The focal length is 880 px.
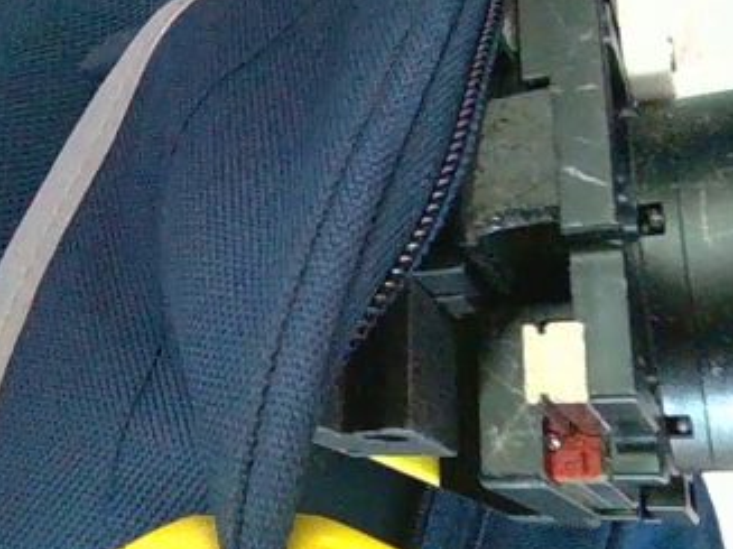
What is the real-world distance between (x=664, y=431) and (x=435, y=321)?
32 mm

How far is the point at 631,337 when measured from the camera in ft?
0.350

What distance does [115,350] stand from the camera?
117 mm

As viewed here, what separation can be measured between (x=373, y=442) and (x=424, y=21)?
54 mm

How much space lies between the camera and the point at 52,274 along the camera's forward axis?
0.127 metres

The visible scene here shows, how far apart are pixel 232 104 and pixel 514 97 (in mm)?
35

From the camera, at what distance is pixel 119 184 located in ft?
0.415

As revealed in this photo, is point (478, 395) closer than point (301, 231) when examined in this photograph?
No

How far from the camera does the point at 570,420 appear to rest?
0.116 meters

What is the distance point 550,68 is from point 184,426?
63 mm

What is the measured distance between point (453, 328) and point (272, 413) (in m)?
0.048

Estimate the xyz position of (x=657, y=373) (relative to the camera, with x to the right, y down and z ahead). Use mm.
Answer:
(36, 12, 118)

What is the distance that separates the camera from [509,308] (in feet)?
0.404

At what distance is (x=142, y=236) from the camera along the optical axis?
0.396 ft

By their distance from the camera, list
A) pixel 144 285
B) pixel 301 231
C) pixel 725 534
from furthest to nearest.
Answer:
1. pixel 725 534
2. pixel 144 285
3. pixel 301 231

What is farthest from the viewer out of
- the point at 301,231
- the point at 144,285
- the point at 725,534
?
the point at 725,534

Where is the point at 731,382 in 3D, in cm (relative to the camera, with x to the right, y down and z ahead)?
(4.5, 1.3, 11.7)

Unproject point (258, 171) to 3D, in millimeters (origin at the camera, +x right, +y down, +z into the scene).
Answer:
(-12, -12, 101)

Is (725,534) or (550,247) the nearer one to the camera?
(550,247)

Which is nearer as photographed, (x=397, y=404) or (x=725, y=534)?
(x=397, y=404)

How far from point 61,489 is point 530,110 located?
0.076 metres

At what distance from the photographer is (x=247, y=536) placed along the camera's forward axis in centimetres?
7.9

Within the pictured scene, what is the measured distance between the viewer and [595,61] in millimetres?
109
